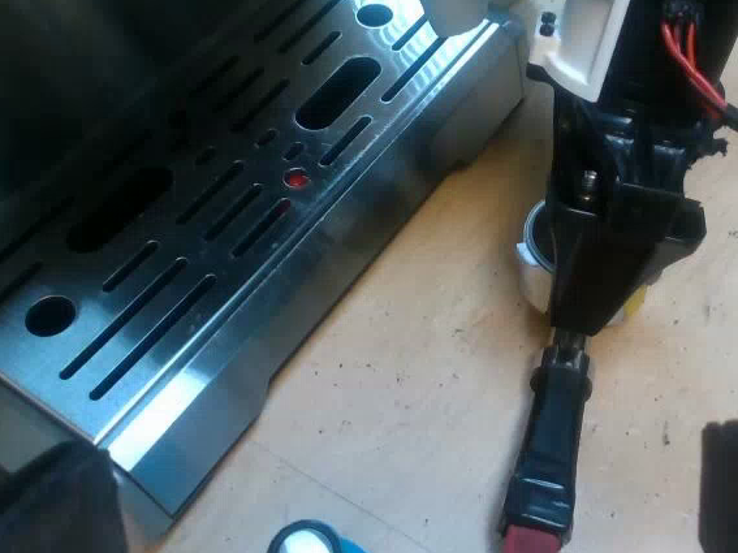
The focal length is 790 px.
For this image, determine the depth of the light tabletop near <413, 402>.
About 34.4 centimeters.
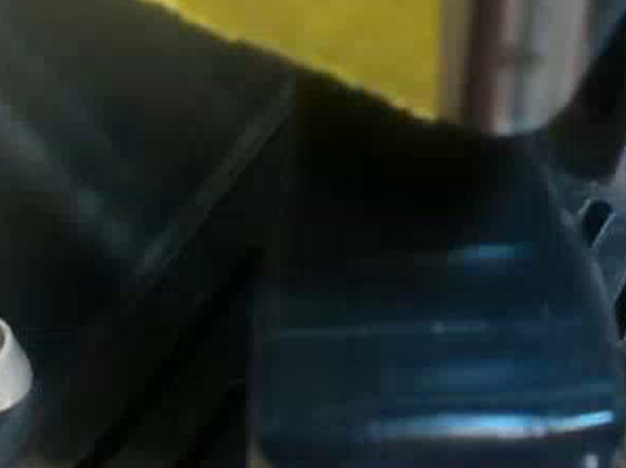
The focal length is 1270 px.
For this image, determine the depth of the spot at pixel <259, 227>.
About 28.8 centimeters.
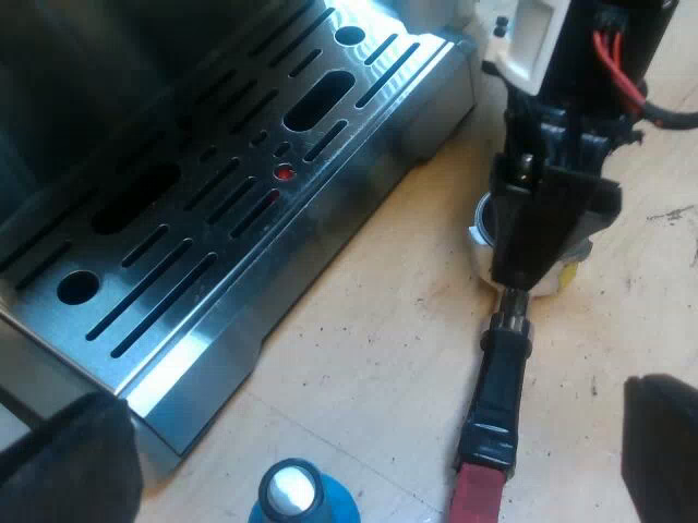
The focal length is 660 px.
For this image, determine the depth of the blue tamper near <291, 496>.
About 24.5 centimeters.
